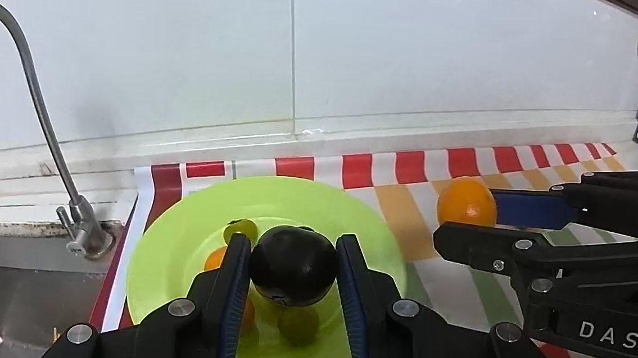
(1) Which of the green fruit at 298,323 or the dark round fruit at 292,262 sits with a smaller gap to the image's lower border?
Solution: The green fruit.
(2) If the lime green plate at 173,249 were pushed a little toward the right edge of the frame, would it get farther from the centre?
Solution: No.
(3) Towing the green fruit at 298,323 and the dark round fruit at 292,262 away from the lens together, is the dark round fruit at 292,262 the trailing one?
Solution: Yes.
